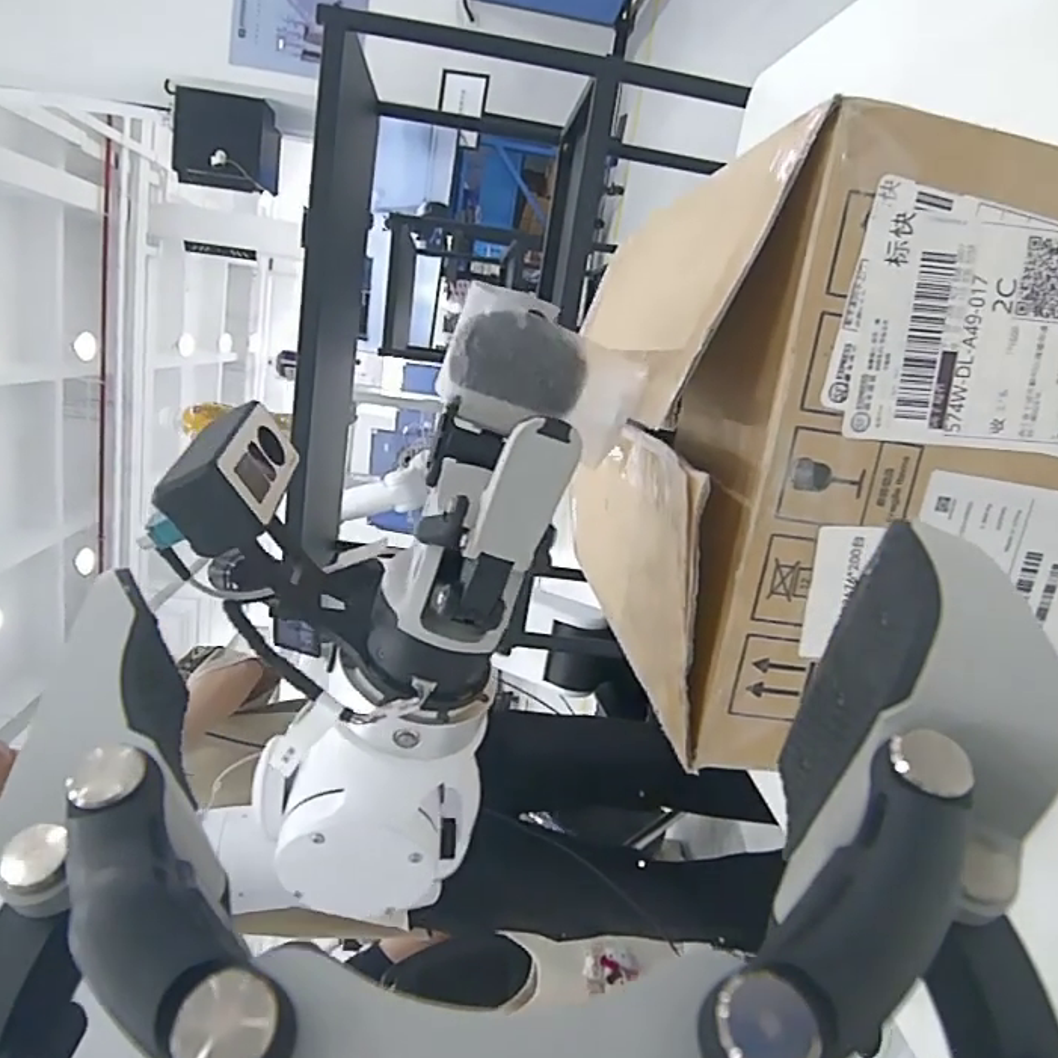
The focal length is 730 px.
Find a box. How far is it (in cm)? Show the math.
Pixel: (918, 317)
Edge pixels: (770, 765), (959, 122)
Apparent size = sqrt((959 - 770)^2 + (765 - 122)^2) = 670 px
True size ≈ 23.7 cm
Depth = focal length * true size / apparent size = 730 * 23.7 / 670 = 25.8 cm
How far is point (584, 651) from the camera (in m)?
1.678
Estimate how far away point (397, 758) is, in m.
0.323
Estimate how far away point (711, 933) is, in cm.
94.7
